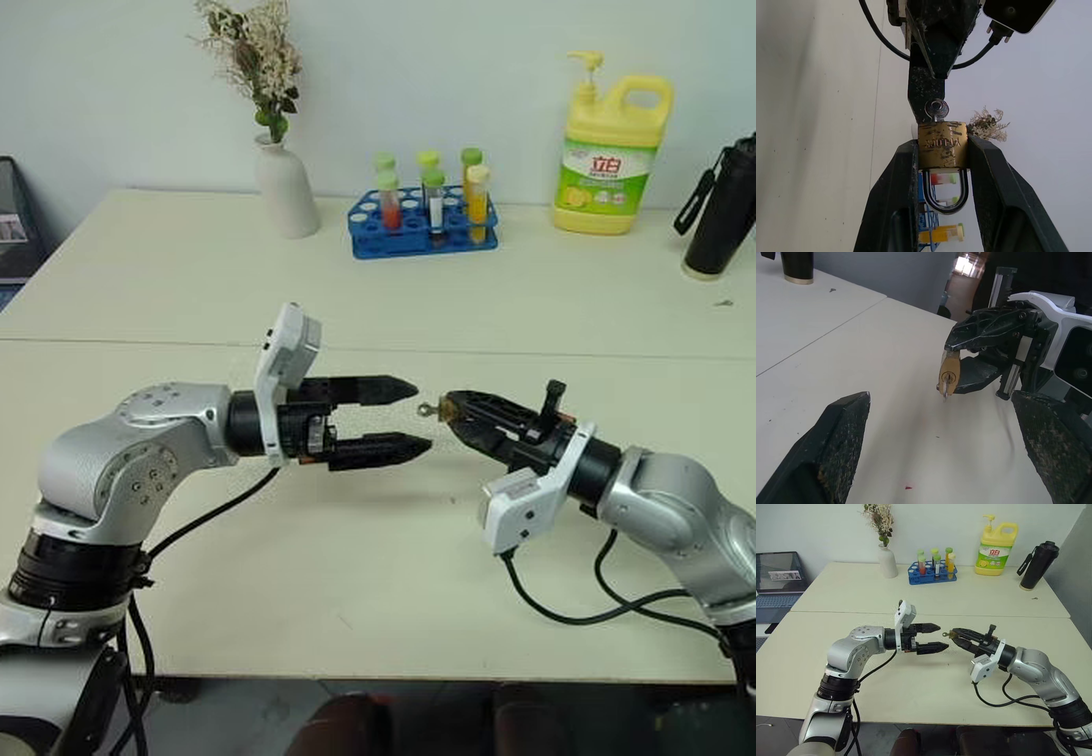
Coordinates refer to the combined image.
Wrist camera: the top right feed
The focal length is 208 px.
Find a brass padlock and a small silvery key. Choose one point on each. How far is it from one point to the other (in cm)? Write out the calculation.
Brass padlock: at (942, 141), depth ≈ 9.5 cm
Small silvery key: at (937, 110), depth ≈ 10.9 cm
Difference in the image plane ≈ 1.6 cm
Depth difference = 10.9 - 9.5 = 1.4 cm
Distance = √(difference in the image plane² + depth difference²) = √(1.6² + 1.4²) = 2.1 cm
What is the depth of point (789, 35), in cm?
21.4
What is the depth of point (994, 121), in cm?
74.6
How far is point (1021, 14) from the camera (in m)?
0.136
